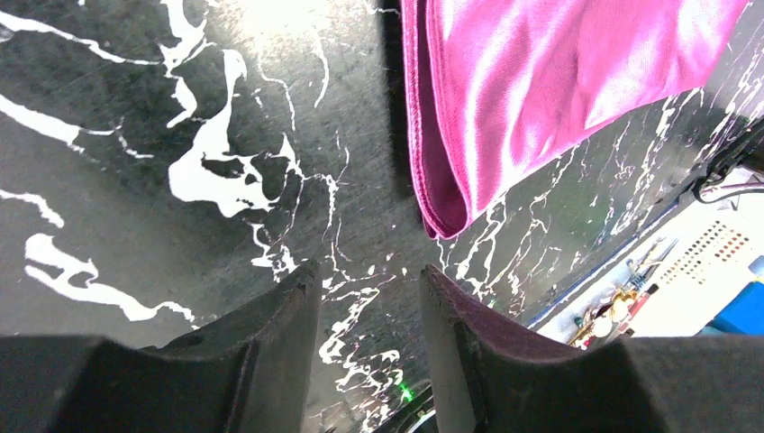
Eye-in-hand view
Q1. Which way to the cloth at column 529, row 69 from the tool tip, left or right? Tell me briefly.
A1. Right, I think.

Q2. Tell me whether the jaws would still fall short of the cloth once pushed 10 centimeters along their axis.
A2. No.

